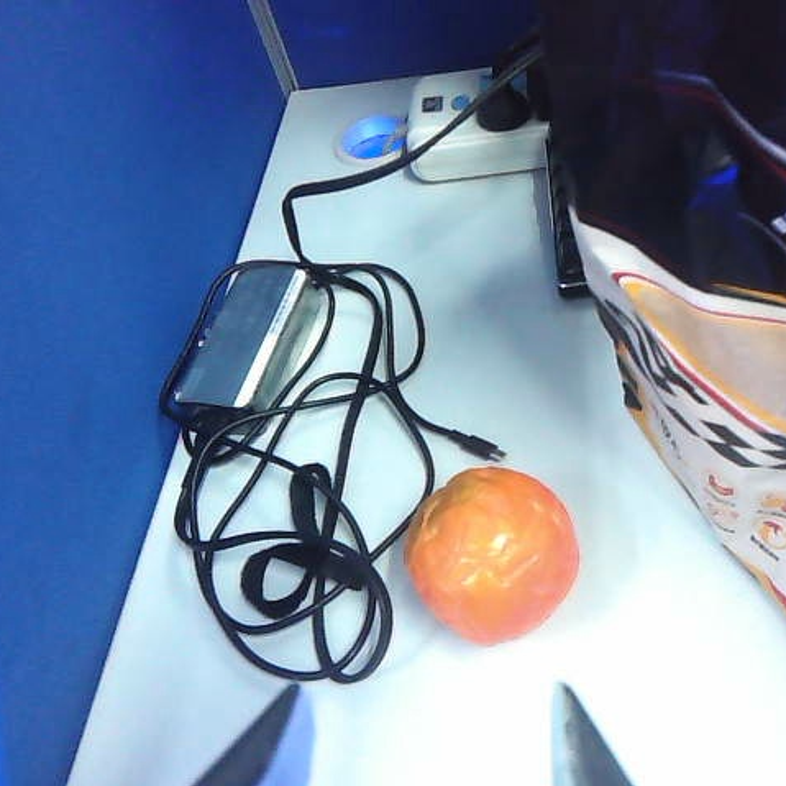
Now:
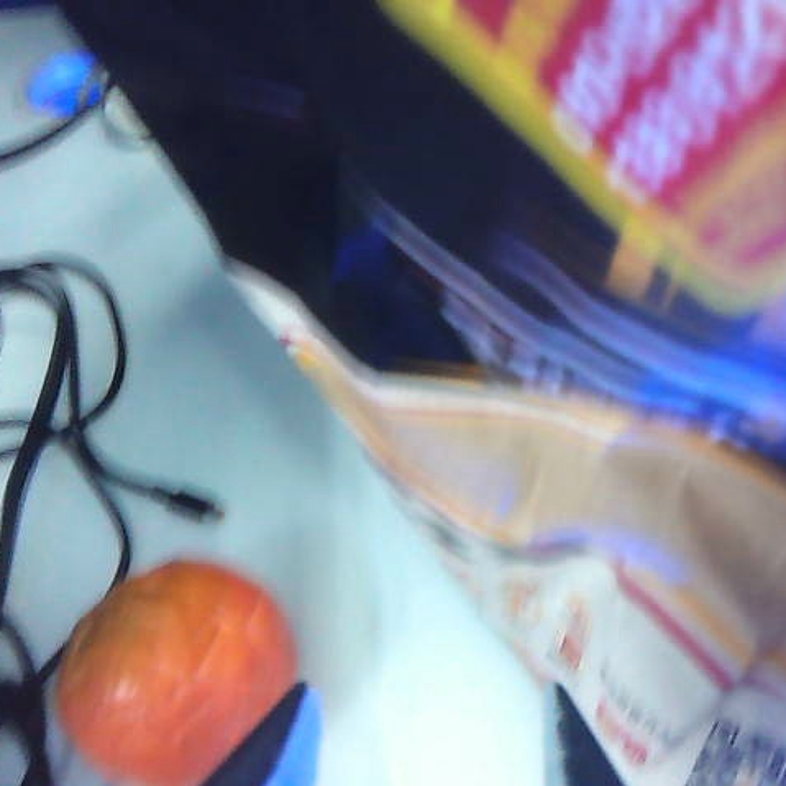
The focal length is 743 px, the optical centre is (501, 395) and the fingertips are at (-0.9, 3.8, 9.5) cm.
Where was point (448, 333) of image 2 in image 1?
[771, 255]
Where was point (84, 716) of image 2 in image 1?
[438, 559]
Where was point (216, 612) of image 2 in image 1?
[531, 497]
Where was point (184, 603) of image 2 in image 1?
[509, 487]
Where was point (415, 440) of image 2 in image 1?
[725, 345]
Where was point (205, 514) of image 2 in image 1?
[492, 452]
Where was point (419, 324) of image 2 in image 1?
[748, 248]
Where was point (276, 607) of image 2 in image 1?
[567, 510]
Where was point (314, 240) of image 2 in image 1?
[665, 192]
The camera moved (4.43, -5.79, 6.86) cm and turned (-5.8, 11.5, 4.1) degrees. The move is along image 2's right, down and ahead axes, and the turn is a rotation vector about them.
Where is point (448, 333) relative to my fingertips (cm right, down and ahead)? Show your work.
Same point in image 1: (771, 255)
Lens distortion: small
Without the rotation = (771, 255) rotated by (5.8, -11.5, -4.1) degrees = (603, 171)
Disparity in y = 171 - 333 = -162 px
Pixels from centre = 171 - 395 = -224 px
Depth = (focal length · move down - pixels from centre · move ahead) / disparity = (743 · (-5.79) - (-224) · 6.86) / (-162) = (-4301.97 - (-1536.64)) / (-162) = -2765.33 / (-162) = 17.1 cm
Right of the camera = (x - centre x) · depth / focal length = (448 - 501) · 17.1 / 743 = -1.2 cm
Down from the camera = (y - centre y) · depth / focal length = (333 - 395) · 17.1 / 743 = -1.4 cm
From the fingertips = (right, down, depth) - fingertips = (-1.2, -1.4, 17.1) - (-0.9, 3.8, 9.5) = (-0.3, -5.2, 7.6) cm
Between the fingers? no
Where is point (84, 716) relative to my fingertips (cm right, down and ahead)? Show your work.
Same point in image 1: (438, 559)
Lens distortion: small
Without the rotation = (438, 559) rotated by (5.8, -11.5, -4.1) degrees = (295, 495)
Disparity in y = 495 - 716 = -221 px
Pixels from centre = 495 - 395 = 100 px
Depth = (focal length · move down - pixels from centre · move ahead) / disparity = (743 · (-5.79) - 100 · 6.86) / (-221) = (-4301.97 - 686) / (-221) = -4987.97 / (-221) = 22.6 cm
Right of the camera = (x - centre x) · depth / focal length = (84 - 501) · 22.6 / 743 = -12.7 cm
Down from the camera = (y - centre y) · depth / focal length = (716 - 395) · 22.6 / 743 = 9.8 cm
From the fingertips = (right, down, depth) - fingertips = (-12.7, 9.8, 22.6) - (-0.9, 3.8, 9.5) = (-11.8, 6.0, 13.1) cm
Between the fingers? no
